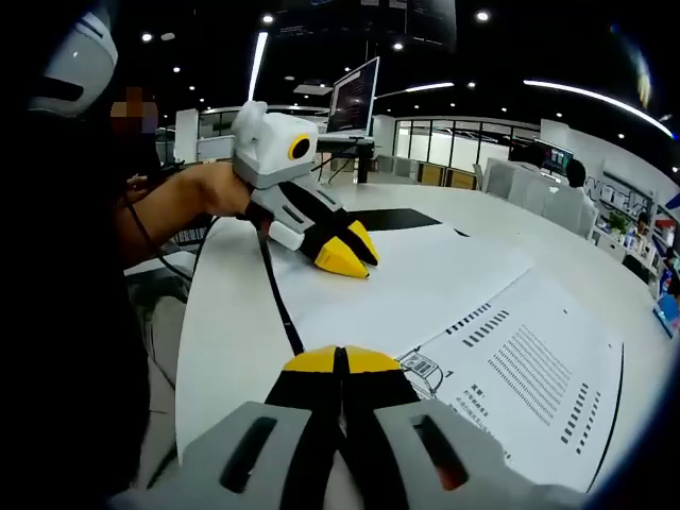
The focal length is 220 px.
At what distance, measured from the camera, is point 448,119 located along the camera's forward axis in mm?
4765

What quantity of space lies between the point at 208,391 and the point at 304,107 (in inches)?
250.99

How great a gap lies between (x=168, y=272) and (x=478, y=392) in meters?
0.49

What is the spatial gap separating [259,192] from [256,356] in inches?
5.72

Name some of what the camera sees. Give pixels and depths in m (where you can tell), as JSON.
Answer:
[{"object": "bound document", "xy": [425, 291], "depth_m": 0.193}, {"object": "white table", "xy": [218, 328], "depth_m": 0.138}, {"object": "printed page", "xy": [526, 377]}, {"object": "black cable", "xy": [274, 291]}]

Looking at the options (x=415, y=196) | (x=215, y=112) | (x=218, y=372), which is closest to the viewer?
(x=218, y=372)

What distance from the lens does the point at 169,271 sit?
343mm

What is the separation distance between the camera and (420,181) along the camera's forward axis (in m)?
5.77

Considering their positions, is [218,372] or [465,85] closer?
[218,372]

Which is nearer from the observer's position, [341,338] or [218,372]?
[218,372]

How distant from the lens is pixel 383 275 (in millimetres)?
216

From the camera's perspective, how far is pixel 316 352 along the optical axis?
0.330 ft

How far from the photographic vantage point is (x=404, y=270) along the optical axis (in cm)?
22.7

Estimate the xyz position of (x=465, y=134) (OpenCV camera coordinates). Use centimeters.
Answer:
(328.6, -309.1, 464.1)

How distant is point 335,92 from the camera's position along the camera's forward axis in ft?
2.27

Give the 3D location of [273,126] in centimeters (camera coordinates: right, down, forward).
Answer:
(-5.9, -11.0, 16.8)

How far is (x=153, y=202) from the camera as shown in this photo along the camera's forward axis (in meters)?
0.20

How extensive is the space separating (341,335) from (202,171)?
22.1 centimetres
